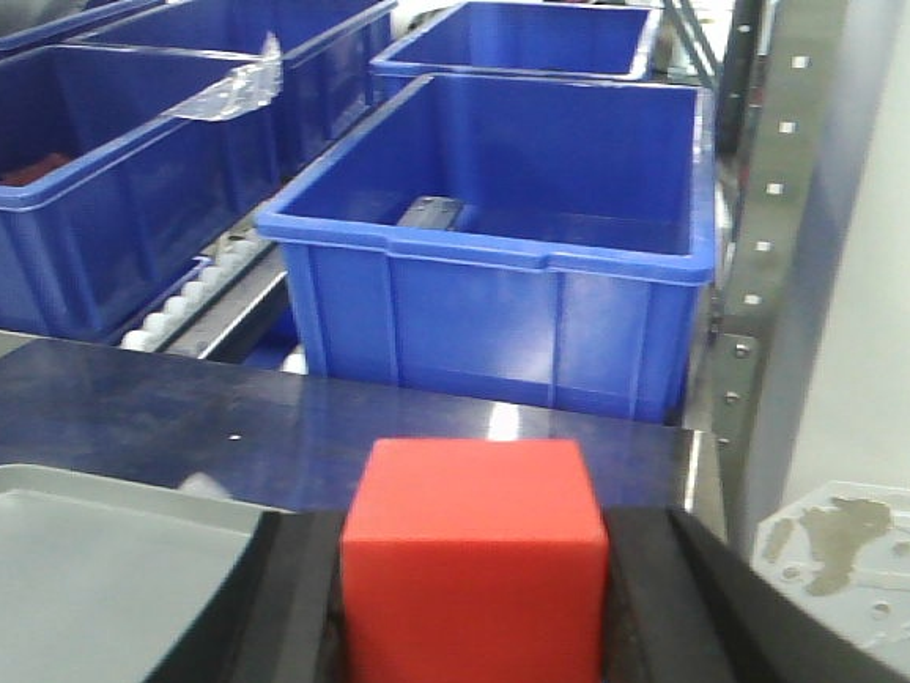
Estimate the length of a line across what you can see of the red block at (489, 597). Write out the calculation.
Real size ≈ 3.3 cm
Edge pixels: (342, 597), (603, 597)
Size in the image = 603 - 342 = 261 px
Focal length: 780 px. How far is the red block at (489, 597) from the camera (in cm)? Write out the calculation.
Distance from the camera = focal length × real size / size in the image = 780 × 3.3 / 261 = 9.9 cm
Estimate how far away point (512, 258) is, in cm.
56.4
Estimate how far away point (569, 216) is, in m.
1.002
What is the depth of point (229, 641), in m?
0.085
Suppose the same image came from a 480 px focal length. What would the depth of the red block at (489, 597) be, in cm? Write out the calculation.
Distance from the camera = focal length × real size / size in the image = 480 × 3.3 / 261 = 6.1 cm
